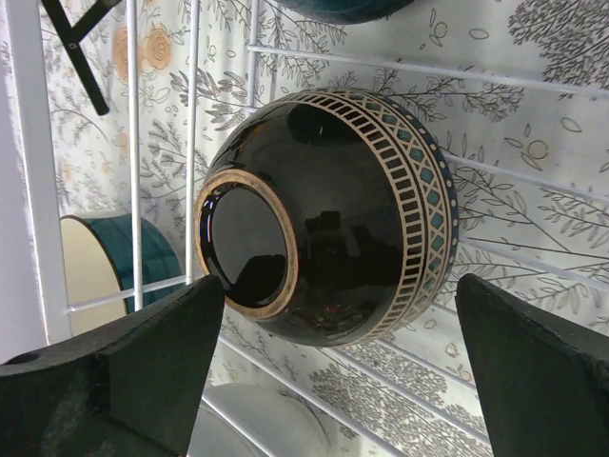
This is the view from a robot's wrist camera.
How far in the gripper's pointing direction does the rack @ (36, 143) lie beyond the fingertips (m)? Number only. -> 0.039
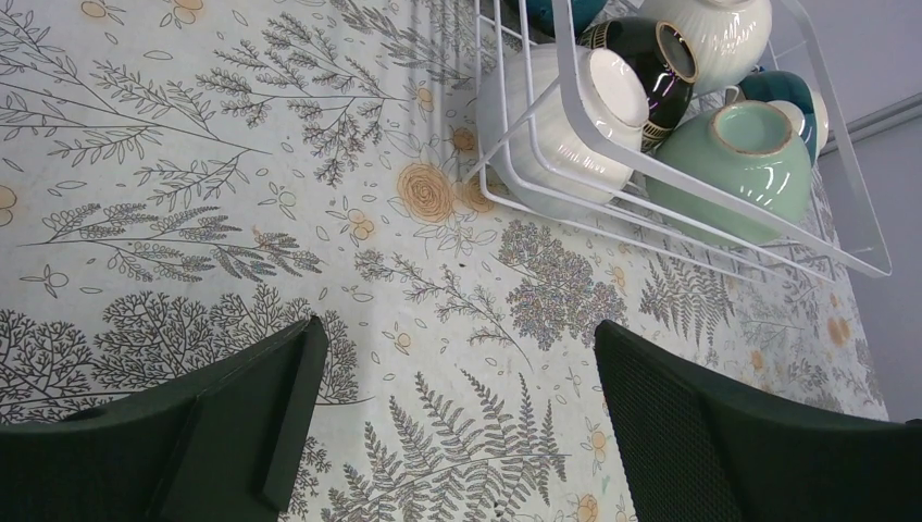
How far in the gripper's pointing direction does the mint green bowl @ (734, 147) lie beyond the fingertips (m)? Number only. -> 0.185
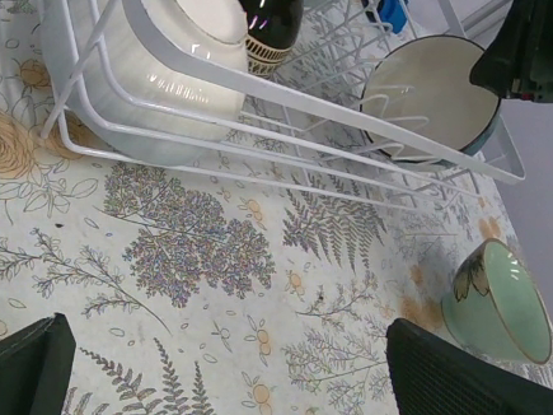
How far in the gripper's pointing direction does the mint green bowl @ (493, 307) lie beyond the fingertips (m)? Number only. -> 0.179
